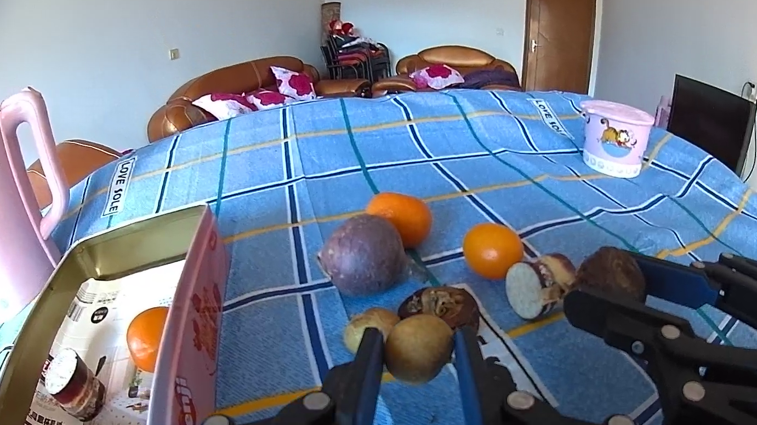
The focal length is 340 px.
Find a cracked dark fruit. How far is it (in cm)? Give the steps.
Position in the image: (439, 306)
Opposite edges: (406, 298), (480, 313)
Size in the image = √((480 - 406)² + (313 - 298)²) = 76 px
Physical size ≈ 3.9 cm
Depth = focal length · physical size / size in the image = 340 · 3.9 / 76 = 17.4 cm
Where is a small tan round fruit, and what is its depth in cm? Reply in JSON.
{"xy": [419, 354], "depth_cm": 11.2}
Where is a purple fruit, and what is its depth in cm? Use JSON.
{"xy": [365, 256], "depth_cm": 17.3}
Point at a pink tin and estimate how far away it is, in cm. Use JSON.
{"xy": [190, 316], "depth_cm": 13.5}
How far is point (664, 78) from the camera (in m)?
2.12
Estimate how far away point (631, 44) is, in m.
2.48
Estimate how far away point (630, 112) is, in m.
0.34
